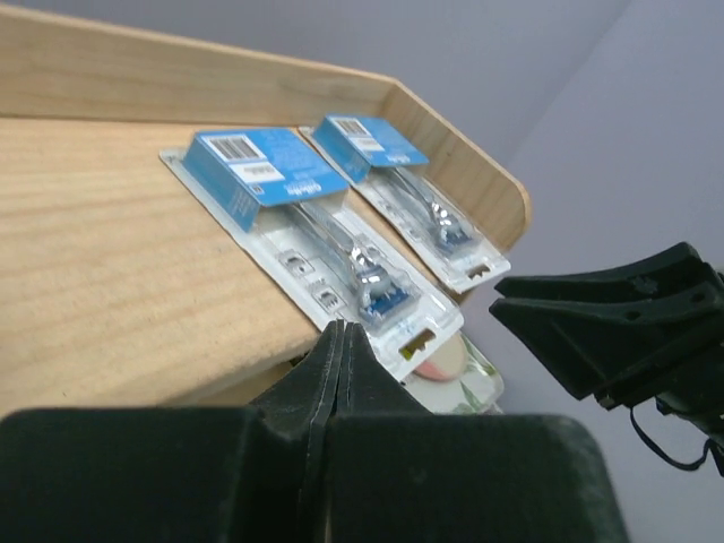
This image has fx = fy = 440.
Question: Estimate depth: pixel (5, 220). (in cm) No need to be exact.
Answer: 19 centimetres

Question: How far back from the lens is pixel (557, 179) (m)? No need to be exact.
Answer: 0.80 metres

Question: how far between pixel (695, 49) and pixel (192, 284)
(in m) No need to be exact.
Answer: 0.78 metres

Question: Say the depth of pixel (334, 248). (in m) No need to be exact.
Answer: 0.26 metres

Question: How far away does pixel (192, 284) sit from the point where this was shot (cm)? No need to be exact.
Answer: 21 centimetres

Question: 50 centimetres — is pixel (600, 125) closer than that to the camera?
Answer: No

